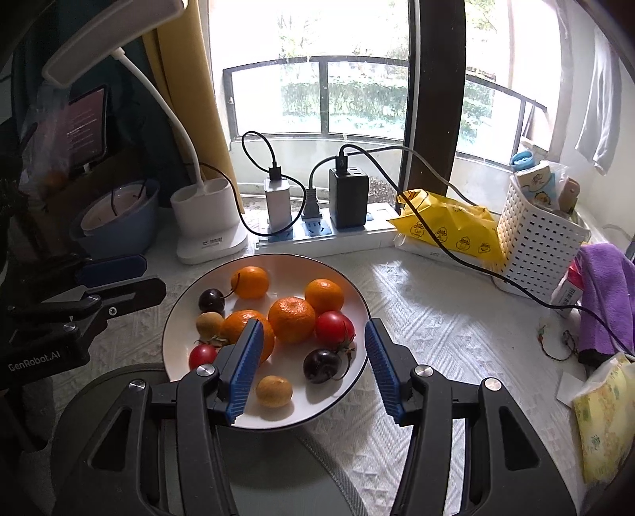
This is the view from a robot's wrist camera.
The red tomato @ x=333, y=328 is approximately 3 cm in width.
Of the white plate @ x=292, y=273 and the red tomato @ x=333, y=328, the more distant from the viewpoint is the white plate.
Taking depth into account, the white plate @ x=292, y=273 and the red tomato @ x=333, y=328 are 9 cm apart.
